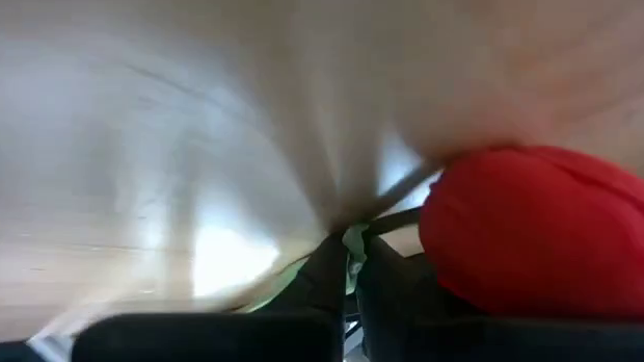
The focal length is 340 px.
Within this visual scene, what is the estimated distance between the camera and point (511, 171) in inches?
2.91

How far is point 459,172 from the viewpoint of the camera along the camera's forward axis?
0.262ft

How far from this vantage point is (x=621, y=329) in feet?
0.114

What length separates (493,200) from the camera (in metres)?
0.073

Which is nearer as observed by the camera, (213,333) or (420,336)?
(213,333)

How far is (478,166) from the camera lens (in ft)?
0.255

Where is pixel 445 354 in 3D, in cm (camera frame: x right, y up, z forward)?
(1.7, -2.5, 4.7)

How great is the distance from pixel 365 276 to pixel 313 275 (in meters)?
0.021

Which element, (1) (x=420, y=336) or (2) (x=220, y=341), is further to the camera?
(1) (x=420, y=336)

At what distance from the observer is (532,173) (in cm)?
7.2

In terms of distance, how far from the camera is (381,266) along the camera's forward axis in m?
0.079

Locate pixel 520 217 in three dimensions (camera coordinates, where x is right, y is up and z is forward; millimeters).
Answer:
(41, -8, 69)

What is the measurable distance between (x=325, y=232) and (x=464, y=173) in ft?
0.146

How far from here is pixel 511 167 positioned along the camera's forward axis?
2.93 inches

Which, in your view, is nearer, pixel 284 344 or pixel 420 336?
pixel 284 344

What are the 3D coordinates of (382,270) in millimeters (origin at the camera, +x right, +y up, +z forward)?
(14, -21, 78)

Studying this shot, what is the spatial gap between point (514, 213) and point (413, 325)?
0.108 feet

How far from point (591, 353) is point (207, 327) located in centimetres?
4.1

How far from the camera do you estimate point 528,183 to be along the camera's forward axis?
0.071 meters

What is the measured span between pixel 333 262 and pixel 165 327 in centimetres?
5.0
